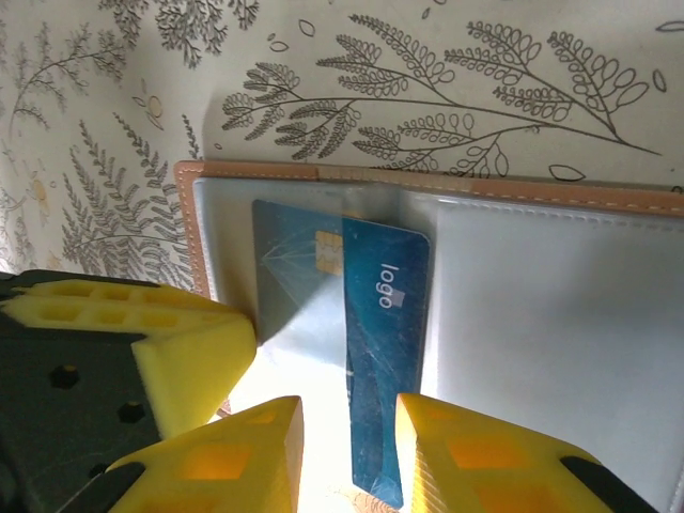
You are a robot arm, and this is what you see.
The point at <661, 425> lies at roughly 8.1 cm from the camera.
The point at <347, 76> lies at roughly 10.2 cm from the camera.
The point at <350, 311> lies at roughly 11.0 cm from the camera.
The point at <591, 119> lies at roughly 7.7 cm from the camera.
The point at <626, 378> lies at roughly 8.2 cm from the camera.
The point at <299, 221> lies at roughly 11.1 cm from the camera.
